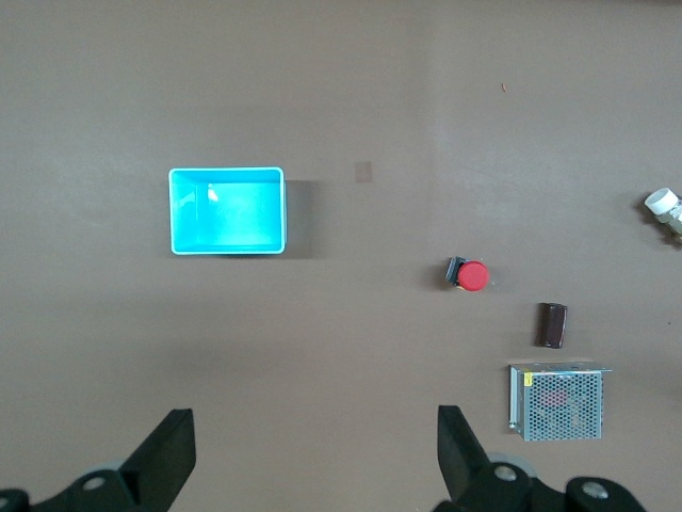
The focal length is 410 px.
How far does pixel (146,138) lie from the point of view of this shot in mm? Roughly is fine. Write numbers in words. Five hundred eighty-four millimetres
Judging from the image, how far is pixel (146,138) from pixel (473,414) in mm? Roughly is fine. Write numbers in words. Six hundred twenty-three millimetres
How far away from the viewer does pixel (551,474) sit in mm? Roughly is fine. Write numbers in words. Six hundred twenty millimetres
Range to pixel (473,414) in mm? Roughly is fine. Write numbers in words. Six hundred thirteen millimetres
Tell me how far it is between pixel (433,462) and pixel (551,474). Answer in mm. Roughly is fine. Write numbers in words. One hundred eighty-one millimetres
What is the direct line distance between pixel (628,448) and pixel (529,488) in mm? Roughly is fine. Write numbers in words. Six hundred eighty-two millimetres
